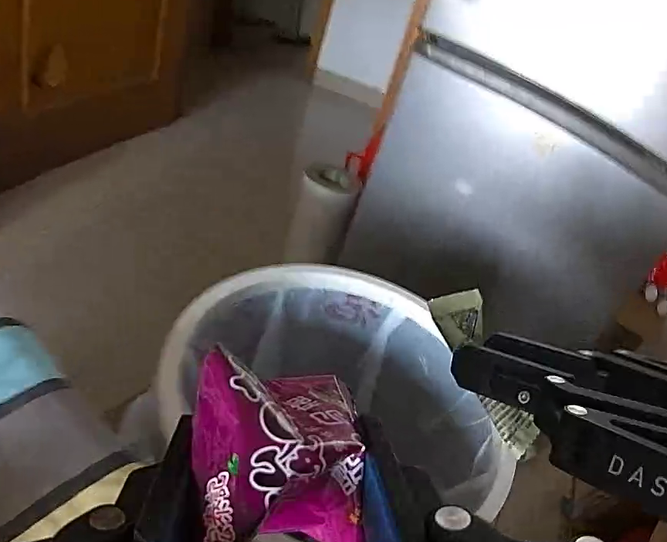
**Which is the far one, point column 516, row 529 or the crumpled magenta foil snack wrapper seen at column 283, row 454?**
Point column 516, row 529.

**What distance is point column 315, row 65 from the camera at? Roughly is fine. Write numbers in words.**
Two hundred forty-eight centimetres.

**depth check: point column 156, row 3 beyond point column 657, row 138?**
Yes.

